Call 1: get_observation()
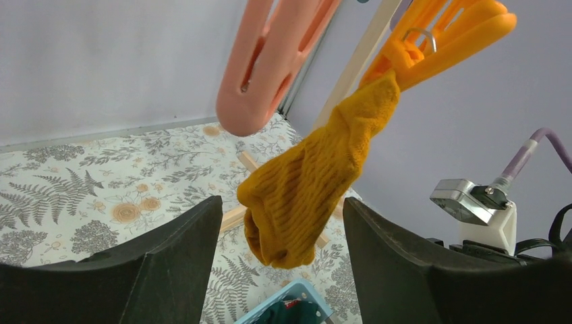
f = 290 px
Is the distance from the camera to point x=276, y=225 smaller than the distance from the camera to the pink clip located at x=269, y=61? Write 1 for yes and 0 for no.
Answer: 0
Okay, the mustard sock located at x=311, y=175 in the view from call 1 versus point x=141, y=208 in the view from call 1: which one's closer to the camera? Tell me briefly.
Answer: the mustard sock located at x=311, y=175 in the view from call 1
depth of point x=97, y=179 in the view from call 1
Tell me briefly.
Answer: I'd say 48.8cm.
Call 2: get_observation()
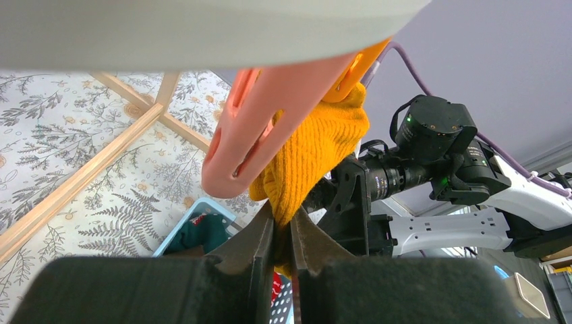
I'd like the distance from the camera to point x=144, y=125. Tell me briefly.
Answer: Depth: 50.6cm.
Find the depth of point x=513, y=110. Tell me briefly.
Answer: Roughly 63.7cm from the viewpoint.
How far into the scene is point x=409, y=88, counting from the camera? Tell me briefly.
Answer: I'd say 68.1cm.
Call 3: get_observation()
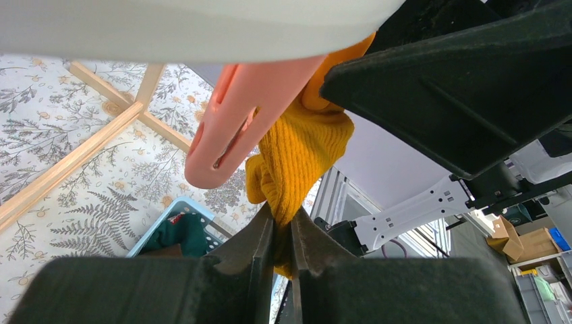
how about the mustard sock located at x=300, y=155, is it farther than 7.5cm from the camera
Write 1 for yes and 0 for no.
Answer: 1
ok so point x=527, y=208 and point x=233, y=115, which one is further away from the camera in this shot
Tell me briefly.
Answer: That's point x=527, y=208.
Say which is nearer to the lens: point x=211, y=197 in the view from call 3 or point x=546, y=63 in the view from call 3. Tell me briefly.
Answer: Point x=546, y=63 in the view from call 3 is the nearer one.
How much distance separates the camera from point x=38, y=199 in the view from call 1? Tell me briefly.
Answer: 42.8cm or so.
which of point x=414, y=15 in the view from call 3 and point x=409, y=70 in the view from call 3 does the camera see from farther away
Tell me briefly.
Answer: Probably point x=414, y=15 in the view from call 3.
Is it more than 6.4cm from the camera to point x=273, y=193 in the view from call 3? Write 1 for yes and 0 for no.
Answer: 1
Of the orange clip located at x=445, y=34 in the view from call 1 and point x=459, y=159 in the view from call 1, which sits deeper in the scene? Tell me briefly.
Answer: Point x=459, y=159 in the view from call 1 is further away.
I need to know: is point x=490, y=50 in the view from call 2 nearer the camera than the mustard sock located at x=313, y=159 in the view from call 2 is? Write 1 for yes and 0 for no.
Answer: 0
